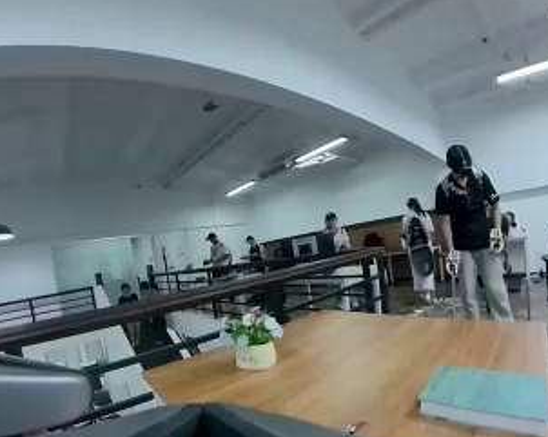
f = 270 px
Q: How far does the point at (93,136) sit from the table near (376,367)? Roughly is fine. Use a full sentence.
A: The segment joining the table near (376,367) and the point at (93,136) has a length of 15 ft.
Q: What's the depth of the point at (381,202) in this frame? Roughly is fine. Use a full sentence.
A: Along the camera's viewing axis, the point at (381,202) is 18 ft out.
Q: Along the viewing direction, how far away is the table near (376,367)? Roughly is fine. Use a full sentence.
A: Looking through the camera, the table near (376,367) is about 2 ft away.
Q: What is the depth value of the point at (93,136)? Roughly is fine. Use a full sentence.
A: Measured from the camera, the point at (93,136) is 12 ft away.
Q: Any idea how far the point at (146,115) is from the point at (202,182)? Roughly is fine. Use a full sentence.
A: The distance separating the point at (146,115) and the point at (202,182) is roughly 8 ft.
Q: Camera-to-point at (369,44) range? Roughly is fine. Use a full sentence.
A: Along the camera's viewing axis, the point at (369,44) is 10 ft out.
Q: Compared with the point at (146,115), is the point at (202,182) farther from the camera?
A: yes
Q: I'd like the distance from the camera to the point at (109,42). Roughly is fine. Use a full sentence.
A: Looking through the camera, the point at (109,42) is about 4 ft away.
